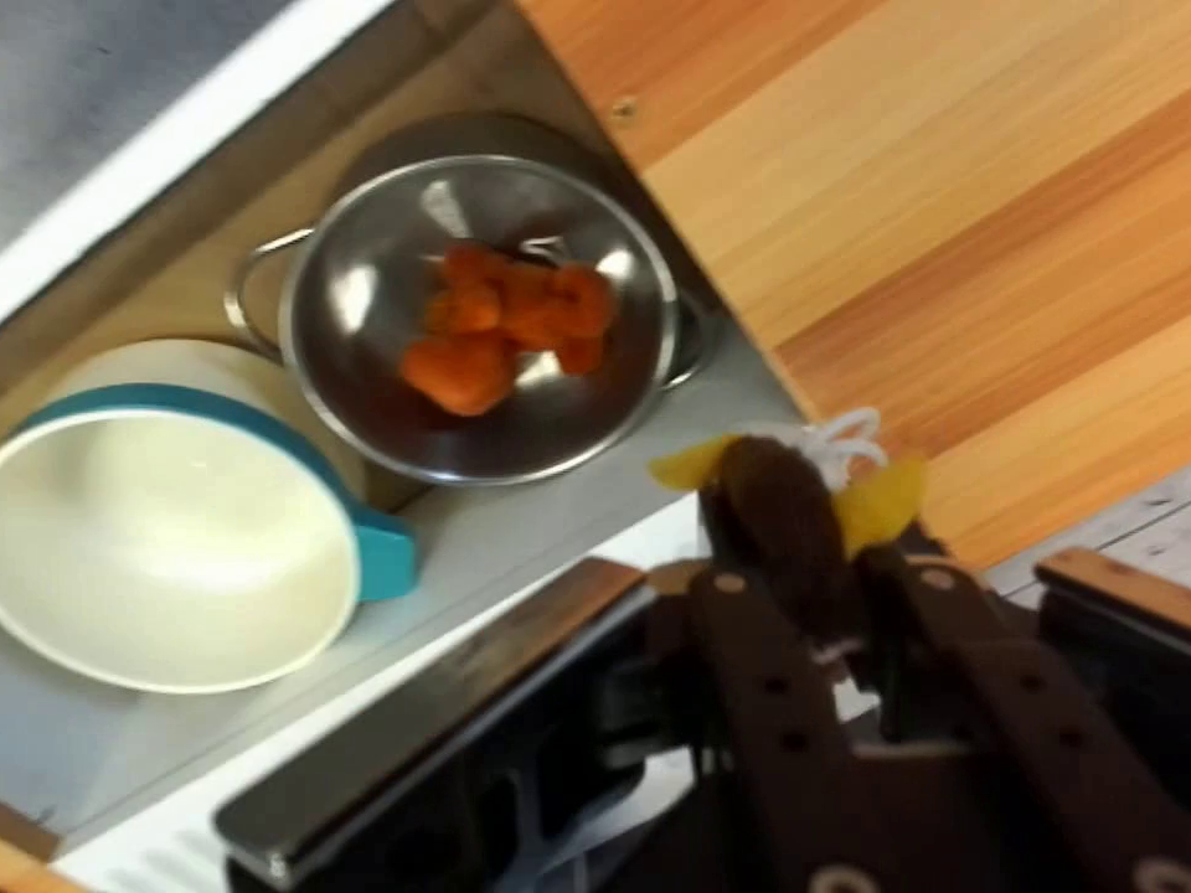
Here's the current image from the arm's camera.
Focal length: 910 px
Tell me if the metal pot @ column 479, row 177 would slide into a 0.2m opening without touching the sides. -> Yes
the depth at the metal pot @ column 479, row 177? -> ~0.277m
